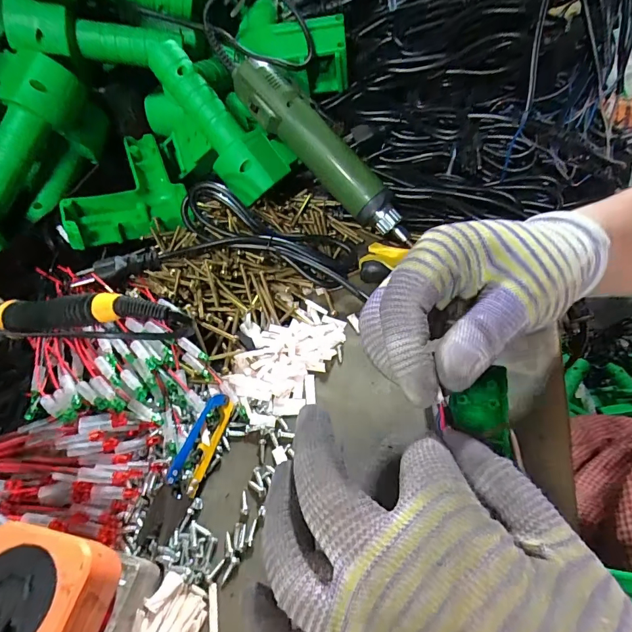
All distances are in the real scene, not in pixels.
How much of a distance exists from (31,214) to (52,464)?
27.6 cm

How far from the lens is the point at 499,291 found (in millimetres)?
188

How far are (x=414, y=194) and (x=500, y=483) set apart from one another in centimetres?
29.4

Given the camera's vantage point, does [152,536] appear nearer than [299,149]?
Yes

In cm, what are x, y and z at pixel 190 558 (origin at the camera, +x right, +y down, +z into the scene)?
(-7.2, 13.8, 23.0)

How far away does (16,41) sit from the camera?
0.359 m

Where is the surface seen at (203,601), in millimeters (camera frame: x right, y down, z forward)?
(-61, 154, 218)

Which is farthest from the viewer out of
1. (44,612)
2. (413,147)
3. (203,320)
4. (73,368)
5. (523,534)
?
(413,147)

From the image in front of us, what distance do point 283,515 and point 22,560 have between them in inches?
4.86

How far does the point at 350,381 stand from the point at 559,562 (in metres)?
0.183

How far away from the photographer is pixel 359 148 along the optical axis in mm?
432

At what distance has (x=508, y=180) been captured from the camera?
0.386m

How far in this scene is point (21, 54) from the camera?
35.7 centimetres

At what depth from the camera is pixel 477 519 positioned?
0.133 m

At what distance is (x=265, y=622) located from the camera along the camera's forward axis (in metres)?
0.149

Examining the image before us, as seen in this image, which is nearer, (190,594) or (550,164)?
(190,594)

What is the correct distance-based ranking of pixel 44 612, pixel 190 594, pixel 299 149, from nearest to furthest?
pixel 44 612
pixel 190 594
pixel 299 149

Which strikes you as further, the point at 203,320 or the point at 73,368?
the point at 203,320

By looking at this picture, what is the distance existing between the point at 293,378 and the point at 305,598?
174 millimetres

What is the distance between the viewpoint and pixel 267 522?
16.0 centimetres

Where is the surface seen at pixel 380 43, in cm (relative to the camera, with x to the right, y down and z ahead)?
(6.6, -28.1, 41.4)

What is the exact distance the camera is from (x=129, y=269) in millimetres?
331

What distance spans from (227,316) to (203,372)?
0.185 feet
